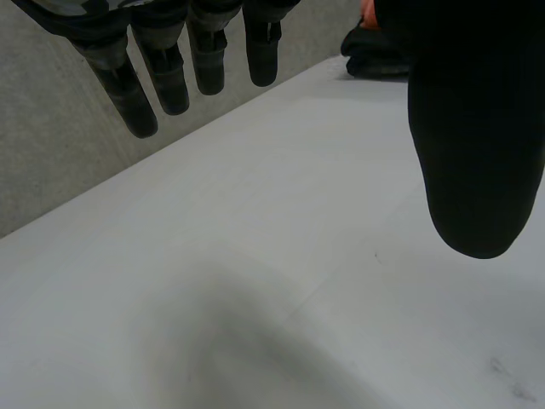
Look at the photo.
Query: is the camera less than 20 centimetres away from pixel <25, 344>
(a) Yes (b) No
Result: b
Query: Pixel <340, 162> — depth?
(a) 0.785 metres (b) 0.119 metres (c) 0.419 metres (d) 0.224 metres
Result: c
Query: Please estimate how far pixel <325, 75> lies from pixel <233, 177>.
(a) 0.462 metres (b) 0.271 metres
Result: a
